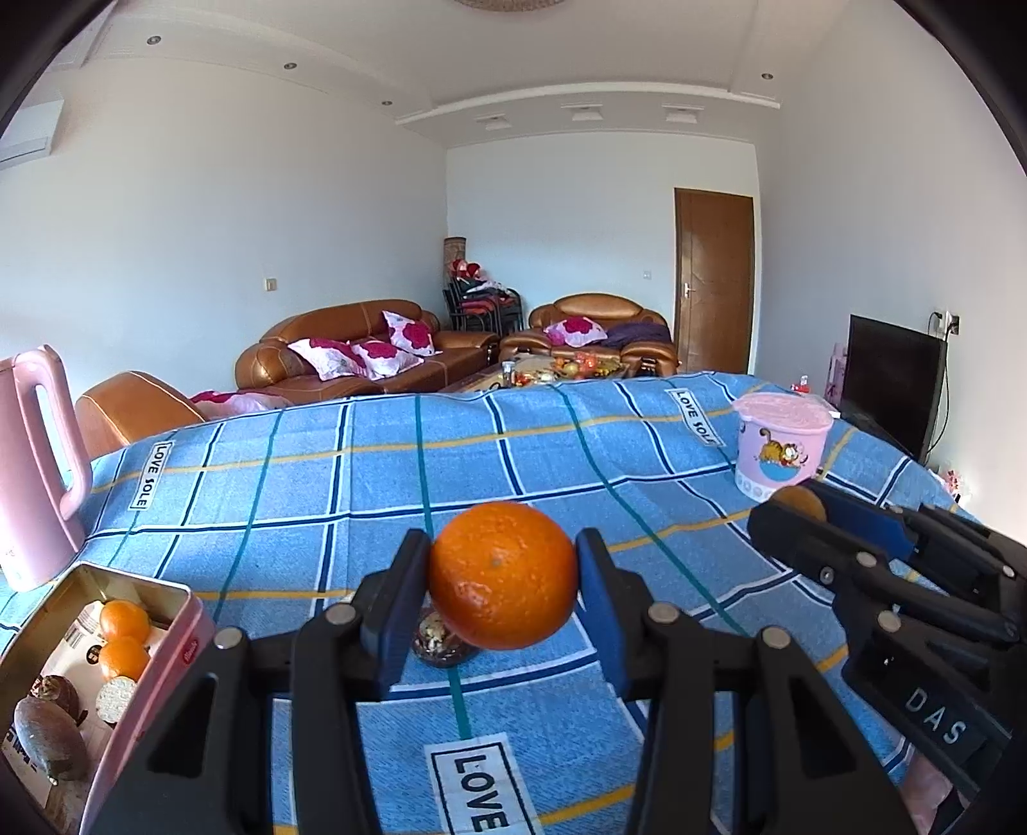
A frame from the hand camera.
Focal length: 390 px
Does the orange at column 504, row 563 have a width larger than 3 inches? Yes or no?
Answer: No.
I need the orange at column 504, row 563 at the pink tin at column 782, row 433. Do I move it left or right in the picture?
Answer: Right.
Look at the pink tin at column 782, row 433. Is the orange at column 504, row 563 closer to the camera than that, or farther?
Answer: Closer.
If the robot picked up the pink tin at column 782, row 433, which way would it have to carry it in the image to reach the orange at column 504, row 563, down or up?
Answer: Down.
